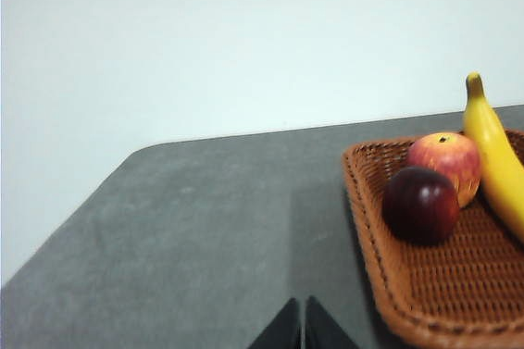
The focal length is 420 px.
Cropping away the half of the image without the banana, which half would be kept, right or left?
Answer: Right
If I want to set a napkin beside the dark red-purple fruit at (420, 204) on the side away from the banana, which side of the dark red-purple fruit at (420, 204) is that in the image, left or right?
Answer: Left
To find the red apple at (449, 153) in a copy of this photo flipped top-to-bottom, should you look on the left or right?
Answer: Right
